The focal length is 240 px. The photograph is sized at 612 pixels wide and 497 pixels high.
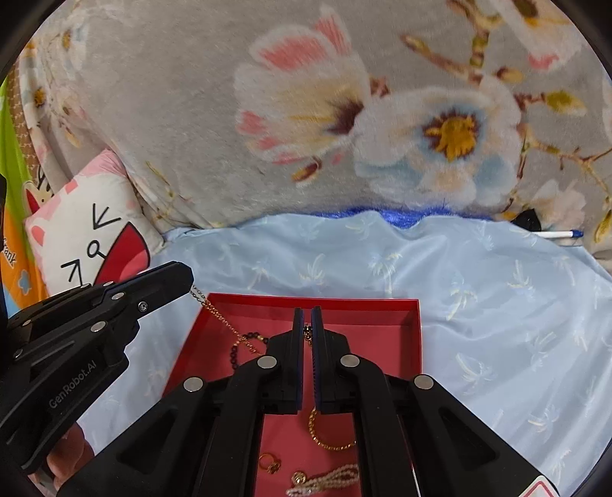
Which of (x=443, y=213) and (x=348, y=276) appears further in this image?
(x=443, y=213)

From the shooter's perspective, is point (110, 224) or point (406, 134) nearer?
point (406, 134)

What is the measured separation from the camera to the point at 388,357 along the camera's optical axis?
0.215m

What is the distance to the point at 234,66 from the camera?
0.190 meters

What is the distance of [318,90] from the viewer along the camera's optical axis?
0.205 meters

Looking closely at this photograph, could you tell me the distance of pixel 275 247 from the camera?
13.64 inches

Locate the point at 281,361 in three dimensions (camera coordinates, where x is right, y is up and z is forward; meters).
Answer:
(-0.010, -0.039, 0.081)

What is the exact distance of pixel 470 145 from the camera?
20.1cm

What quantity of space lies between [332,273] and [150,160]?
0.384 metres

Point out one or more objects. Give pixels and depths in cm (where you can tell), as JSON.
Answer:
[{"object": "pen", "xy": [559, 233]}, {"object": "dark bead bracelet", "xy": [239, 346]}, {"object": "thin gold necklace chain", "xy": [222, 317]}, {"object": "red tray", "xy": [406, 317], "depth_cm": 22.2}, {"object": "pink cat pillow", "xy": [88, 226]}, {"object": "gold bracelet", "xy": [329, 436]}]

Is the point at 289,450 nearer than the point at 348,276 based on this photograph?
Yes

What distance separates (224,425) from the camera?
0.158ft

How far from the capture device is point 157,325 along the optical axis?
0.314 meters

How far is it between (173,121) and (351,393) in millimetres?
381

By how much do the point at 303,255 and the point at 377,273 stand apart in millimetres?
103

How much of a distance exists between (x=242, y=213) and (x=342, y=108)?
270 millimetres

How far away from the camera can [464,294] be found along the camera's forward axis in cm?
21.3

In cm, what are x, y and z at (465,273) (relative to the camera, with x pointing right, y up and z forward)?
(17.8, -1.9, 22.5)
